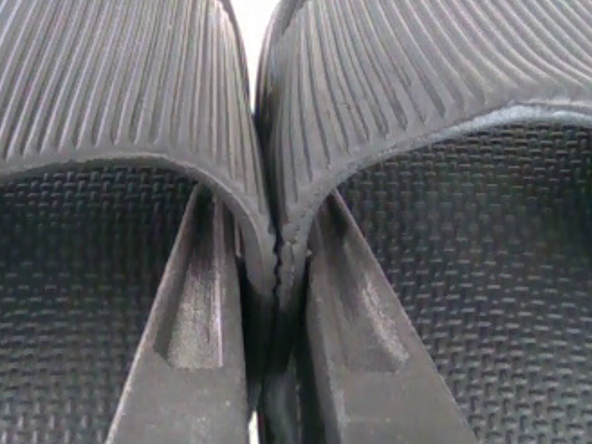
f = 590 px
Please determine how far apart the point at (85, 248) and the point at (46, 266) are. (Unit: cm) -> I'd say 0.8 centimeters.
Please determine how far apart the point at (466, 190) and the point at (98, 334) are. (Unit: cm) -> I'd say 7.7 centimeters.
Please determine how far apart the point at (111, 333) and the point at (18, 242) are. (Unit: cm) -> I'd say 2.6 centimeters.
